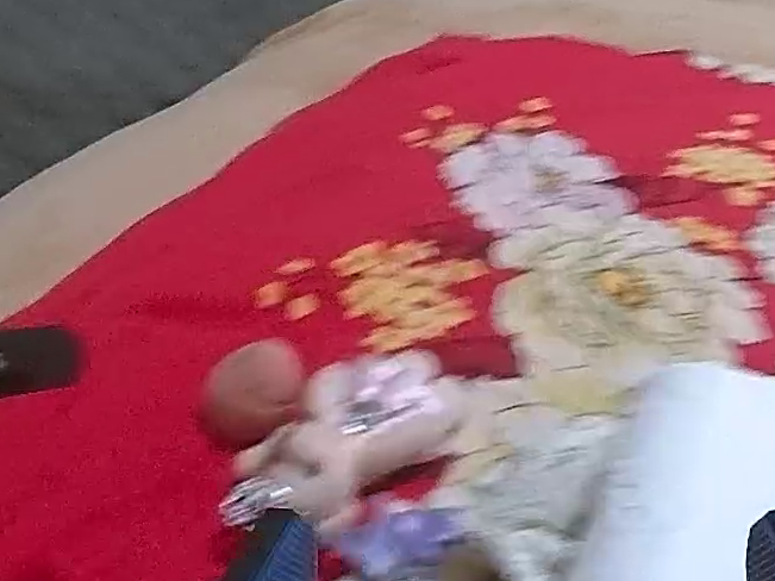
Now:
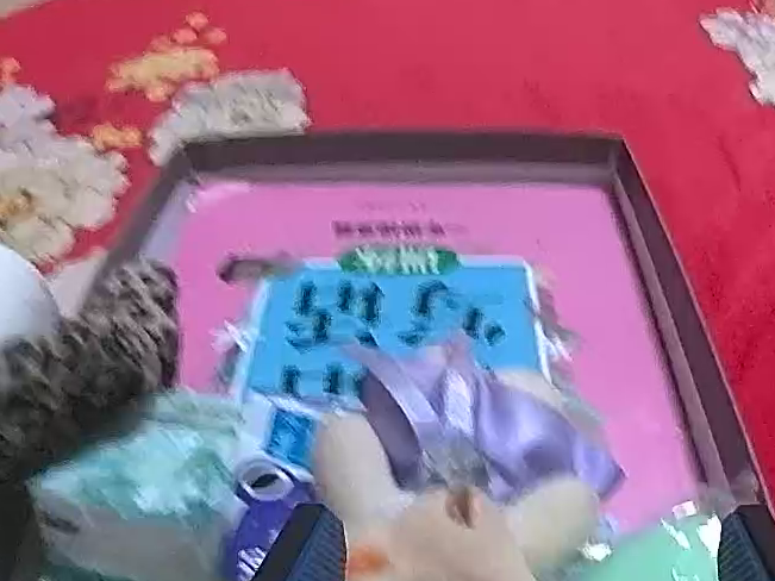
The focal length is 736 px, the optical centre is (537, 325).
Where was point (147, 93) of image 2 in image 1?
[725, 193]
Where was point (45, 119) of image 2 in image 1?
[611, 186]
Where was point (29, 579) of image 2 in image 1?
out of view
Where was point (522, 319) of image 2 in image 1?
out of view
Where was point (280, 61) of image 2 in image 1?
out of view
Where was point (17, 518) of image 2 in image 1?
out of view
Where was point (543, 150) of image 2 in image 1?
out of view
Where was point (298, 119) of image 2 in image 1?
out of view
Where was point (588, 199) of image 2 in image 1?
out of view
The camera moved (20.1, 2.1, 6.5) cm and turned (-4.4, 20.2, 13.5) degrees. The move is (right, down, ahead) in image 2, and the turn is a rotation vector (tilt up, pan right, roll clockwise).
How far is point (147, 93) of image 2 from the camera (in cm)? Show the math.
In image 1: (725, 193)
Lens distortion: too large to triangulate
Depth ≈ 45.2 cm
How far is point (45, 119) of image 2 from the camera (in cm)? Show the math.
In image 1: (611, 186)
Lens distortion: too large to triangulate
Depth ≈ 43.3 cm
